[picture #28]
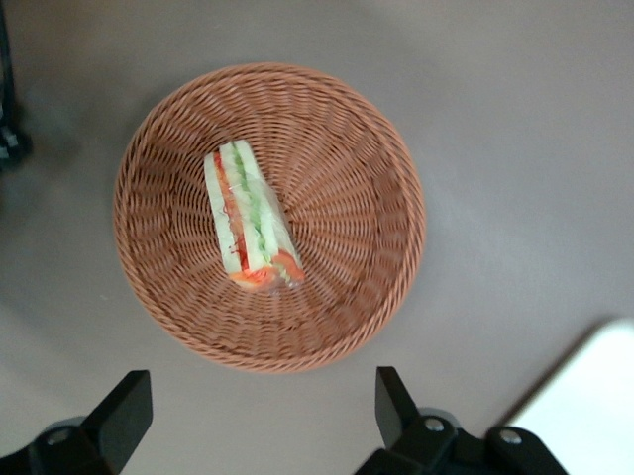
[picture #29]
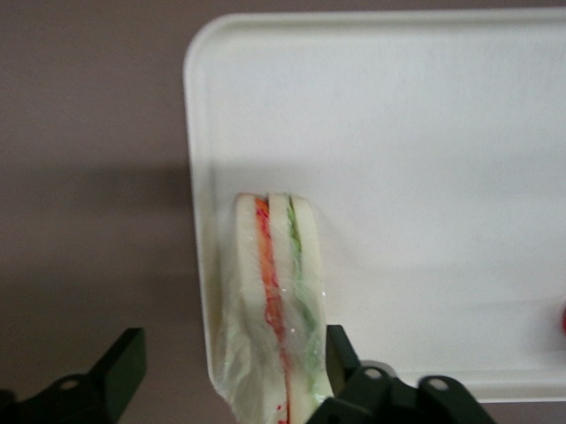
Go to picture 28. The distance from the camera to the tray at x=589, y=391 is 437 mm.
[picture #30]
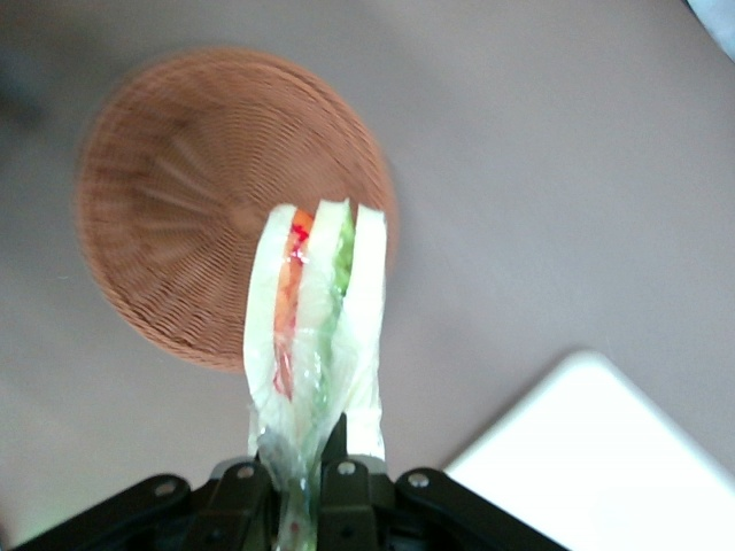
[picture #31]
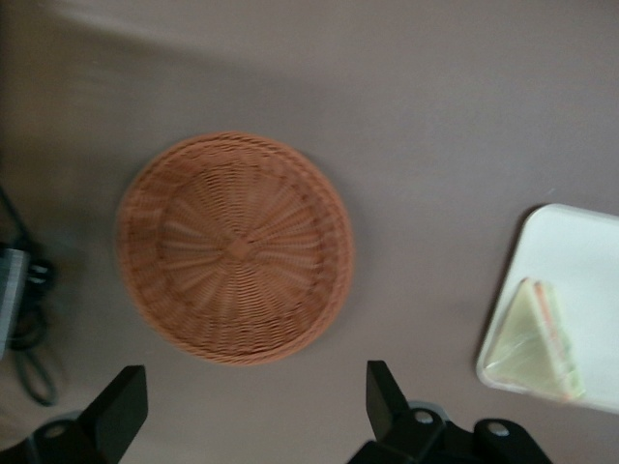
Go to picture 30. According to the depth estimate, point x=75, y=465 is 538 mm from the camera.
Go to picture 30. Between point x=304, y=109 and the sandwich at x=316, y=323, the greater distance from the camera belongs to point x=304, y=109.
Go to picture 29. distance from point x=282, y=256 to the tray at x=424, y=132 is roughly 123 mm
